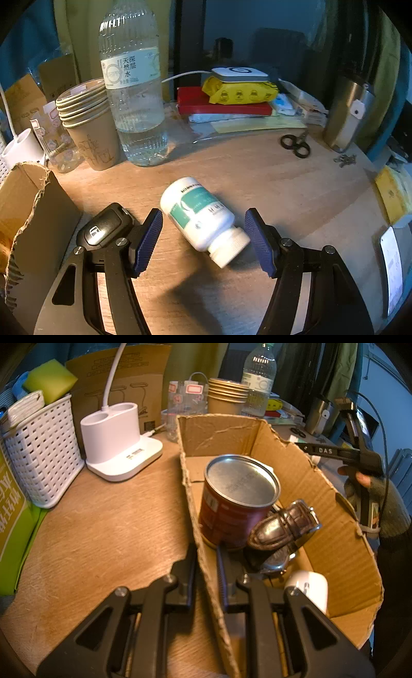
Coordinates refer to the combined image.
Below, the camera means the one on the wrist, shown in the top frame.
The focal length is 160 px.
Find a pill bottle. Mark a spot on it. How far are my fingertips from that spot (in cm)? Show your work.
Where the fingertips would meet: at (204, 212), depth ≈ 12.9 cm
Pill bottle: at (203, 219), depth ≈ 10.8 cm
Forward = object depth - fingertip depth = 10.8 - 12.9 = -2.1 cm
Right of the fingertips ≈ -0.1 cm
Down from the fingertips ≈ -0.1 cm
Total distance = sqrt(forward^2 + right^2 + down^2) = sqrt((-2.1)^2 + (-0.1)^2 + (-0.1)^2) = 2.1 cm
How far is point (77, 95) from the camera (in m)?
0.108
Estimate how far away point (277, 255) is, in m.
0.064
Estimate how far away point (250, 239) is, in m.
0.103
